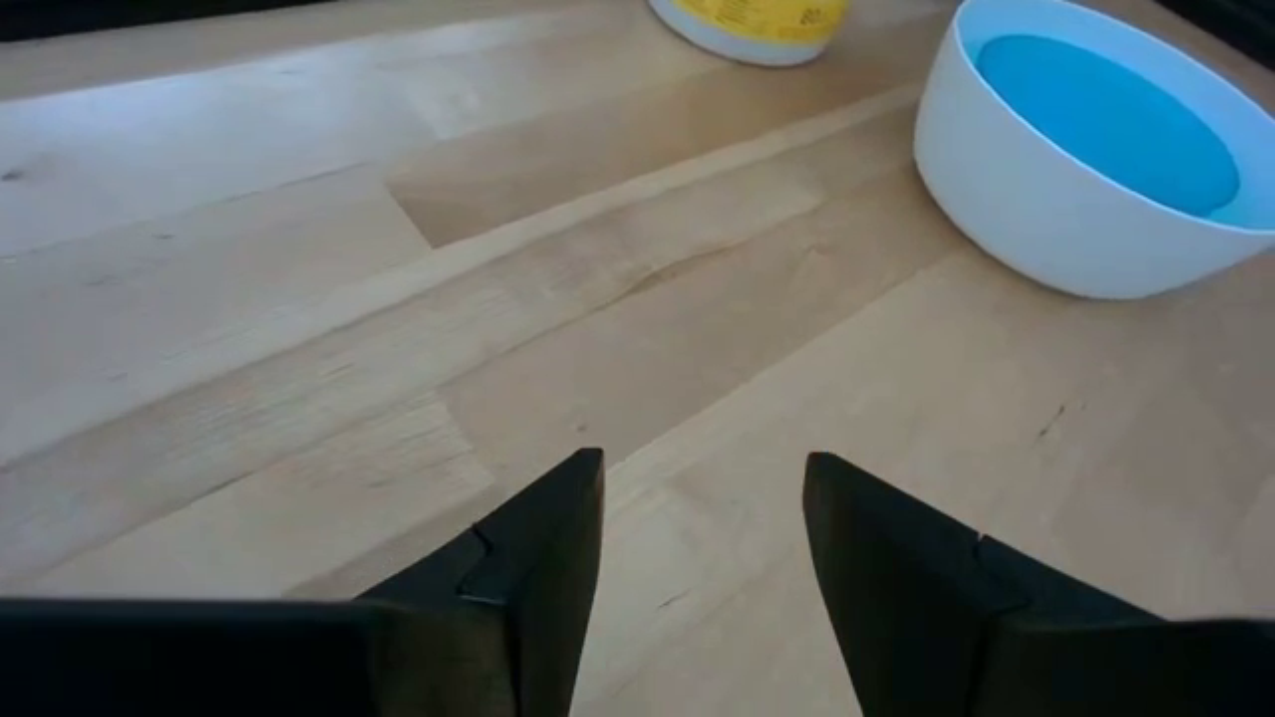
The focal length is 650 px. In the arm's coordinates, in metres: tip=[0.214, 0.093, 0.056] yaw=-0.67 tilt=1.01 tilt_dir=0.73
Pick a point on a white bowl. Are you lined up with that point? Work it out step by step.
White bowl: at (1090, 238)
Where the gripper would land if it went straight down: (617, 589)
Offset right in the image ~ 0.162 m
Offset up in the image ~ 0.126 m
Image right, in the arm's axes = (cos(yaw), sin(yaw)) = (cos(-0.67), sin(-0.67)) = (0.784, -0.621)
Image up, in the arm's axes = (-sin(yaw), cos(yaw)) = (0.621, 0.784)
Move = offset right * image right + offset up * image up = 0.162 * (0.784, -0.621) + 0.126 * (0.621, 0.784) = (0.205, -0.002) m
Goal = tip + move = (0.214, 0.093) + (0.205, -0.002) = (0.419, 0.091) m
Distance to move = sqrt(0.205**2 + (-0.002)**2) = 0.205 m
Lined up (within 0.02 m)? 0.205 >= 0.02, so no
